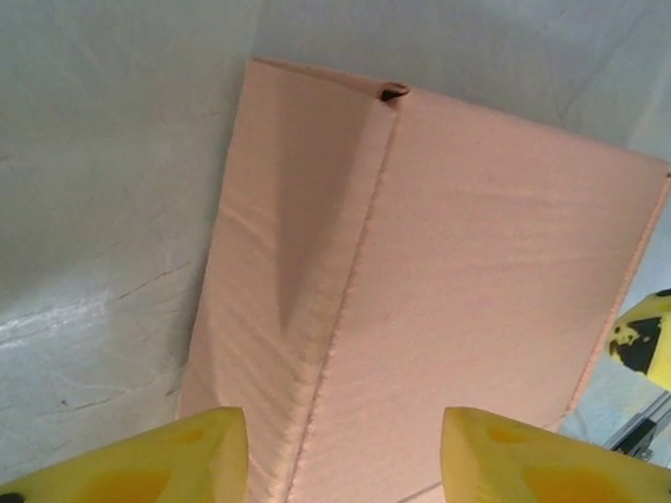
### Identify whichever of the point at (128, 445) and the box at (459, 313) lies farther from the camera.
box at (459, 313)

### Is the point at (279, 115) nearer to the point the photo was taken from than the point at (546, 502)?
No.

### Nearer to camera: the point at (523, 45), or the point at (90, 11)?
point at (90, 11)

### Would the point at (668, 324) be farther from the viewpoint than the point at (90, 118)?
Yes.

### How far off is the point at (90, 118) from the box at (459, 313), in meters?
0.087

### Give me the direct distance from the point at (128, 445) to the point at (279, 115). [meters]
0.061

